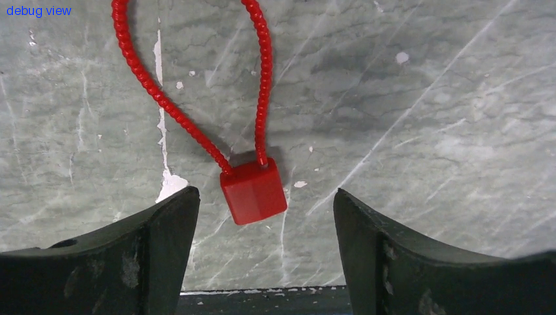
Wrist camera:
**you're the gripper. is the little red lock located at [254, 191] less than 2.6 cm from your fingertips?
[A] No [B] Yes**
B

